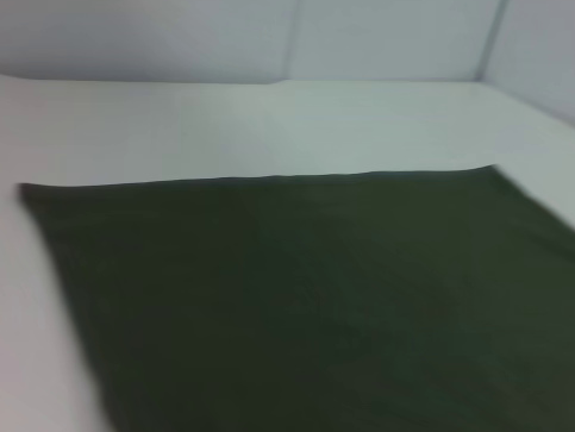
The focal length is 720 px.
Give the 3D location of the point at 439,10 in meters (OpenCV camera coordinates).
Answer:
(0.232, -0.314, 1.109)

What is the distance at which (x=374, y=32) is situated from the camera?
1.061 metres

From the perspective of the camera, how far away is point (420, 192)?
74.7 centimetres

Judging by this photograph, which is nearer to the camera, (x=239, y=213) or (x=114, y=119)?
(x=239, y=213)

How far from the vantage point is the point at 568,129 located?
3.508 feet

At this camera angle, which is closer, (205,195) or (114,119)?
(205,195)

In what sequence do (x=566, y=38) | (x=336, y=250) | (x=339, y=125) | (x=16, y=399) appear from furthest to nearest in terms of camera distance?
(x=566, y=38)
(x=339, y=125)
(x=336, y=250)
(x=16, y=399)

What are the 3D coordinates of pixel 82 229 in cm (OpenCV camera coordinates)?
(-15.7, 1.0, 56.0)

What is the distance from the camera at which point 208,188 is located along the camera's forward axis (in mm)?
659

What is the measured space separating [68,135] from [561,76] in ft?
2.472

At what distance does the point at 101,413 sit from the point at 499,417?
24.2cm

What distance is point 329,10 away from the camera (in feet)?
3.284

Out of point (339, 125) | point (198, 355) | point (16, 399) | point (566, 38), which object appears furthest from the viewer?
point (566, 38)

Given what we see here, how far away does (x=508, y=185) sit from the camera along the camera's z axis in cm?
80.6

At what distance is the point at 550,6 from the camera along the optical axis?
43.68 inches

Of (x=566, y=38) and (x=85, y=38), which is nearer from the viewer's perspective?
(x=85, y=38)

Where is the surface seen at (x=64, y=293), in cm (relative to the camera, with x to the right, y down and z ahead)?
(-14.9, 5.2, 48.7)

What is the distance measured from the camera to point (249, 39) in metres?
0.956

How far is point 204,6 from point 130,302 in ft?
1.716

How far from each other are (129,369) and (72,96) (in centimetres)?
45.6

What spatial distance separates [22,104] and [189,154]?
0.618 ft

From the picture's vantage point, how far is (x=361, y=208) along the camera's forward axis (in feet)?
2.254

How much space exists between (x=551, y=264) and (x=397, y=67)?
533 millimetres
